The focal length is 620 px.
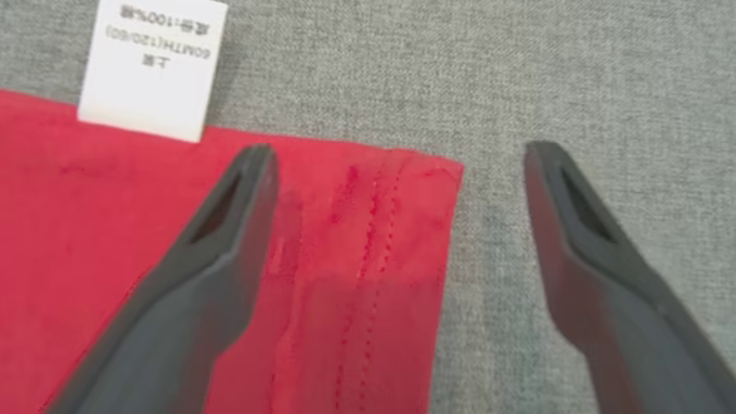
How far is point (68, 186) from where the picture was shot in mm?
137

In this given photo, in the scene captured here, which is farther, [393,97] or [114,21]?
[393,97]

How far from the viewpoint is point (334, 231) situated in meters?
0.139

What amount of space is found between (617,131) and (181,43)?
10.9cm

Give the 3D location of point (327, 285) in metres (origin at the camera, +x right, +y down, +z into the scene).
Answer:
(-0.009, 0.016, 0.137)

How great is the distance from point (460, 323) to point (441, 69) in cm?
6.1

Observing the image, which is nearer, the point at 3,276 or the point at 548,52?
the point at 3,276

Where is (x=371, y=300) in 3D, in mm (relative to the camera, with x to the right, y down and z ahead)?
(1, 19, 136)

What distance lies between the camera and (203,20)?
12.8 cm

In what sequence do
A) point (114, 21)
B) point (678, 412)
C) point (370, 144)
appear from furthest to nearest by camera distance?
1. point (370, 144)
2. point (114, 21)
3. point (678, 412)

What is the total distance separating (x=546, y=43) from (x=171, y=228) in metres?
0.104

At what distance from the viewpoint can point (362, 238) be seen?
13.8cm

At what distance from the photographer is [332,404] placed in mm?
135

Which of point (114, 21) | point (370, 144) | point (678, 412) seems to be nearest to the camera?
point (678, 412)

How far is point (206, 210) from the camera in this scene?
91mm

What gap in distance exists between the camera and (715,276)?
0.510ft

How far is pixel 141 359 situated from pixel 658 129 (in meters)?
0.139

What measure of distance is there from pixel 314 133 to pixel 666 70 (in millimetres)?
96

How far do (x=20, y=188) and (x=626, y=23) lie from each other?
15.6cm

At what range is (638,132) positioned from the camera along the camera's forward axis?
15.8 centimetres

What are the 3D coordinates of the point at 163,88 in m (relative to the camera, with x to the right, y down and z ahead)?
(-0.045, -0.026, 0.133)

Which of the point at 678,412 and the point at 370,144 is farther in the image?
the point at 370,144

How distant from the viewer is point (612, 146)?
0.157 meters
